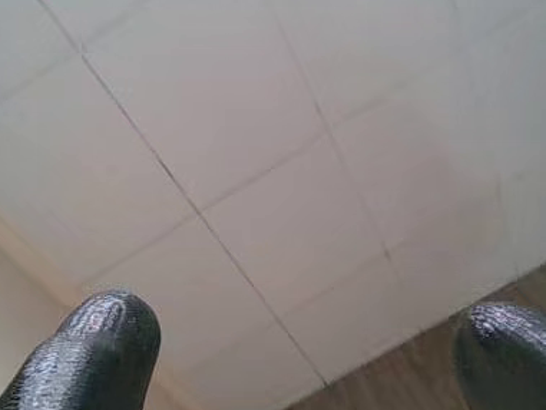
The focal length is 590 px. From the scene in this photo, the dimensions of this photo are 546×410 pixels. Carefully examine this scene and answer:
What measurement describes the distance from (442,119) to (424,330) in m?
0.40

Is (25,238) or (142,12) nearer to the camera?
(142,12)

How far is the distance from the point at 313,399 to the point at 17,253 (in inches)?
22.20

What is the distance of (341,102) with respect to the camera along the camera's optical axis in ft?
2.42

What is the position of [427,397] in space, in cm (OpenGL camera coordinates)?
(25.0, -31.1, -92.0)

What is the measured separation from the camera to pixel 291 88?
70.5cm

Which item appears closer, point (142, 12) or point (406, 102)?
point (142, 12)

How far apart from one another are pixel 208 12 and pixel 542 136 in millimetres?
523

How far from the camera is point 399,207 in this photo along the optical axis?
2.787 feet

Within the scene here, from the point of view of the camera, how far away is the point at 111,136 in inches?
26.50

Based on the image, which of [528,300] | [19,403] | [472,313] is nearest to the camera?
[19,403]

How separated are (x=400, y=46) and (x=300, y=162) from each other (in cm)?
18.6

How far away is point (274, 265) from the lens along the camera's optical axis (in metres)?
0.84

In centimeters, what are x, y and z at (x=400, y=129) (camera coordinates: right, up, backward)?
(16.8, 9.9, -78.7)

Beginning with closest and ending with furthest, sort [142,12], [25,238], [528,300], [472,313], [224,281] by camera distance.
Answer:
[472,313] < [142,12] < [25,238] < [224,281] < [528,300]

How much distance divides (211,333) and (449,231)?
1.300 ft

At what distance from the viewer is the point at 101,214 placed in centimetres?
72.8

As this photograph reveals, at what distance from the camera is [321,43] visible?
684mm

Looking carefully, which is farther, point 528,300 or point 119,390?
point 528,300

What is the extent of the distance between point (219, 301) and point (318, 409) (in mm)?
303

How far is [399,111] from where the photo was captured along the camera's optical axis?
77.3 cm

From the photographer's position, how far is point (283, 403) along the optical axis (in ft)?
3.31

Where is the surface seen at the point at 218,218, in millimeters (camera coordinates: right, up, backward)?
(-73, -19, -778)
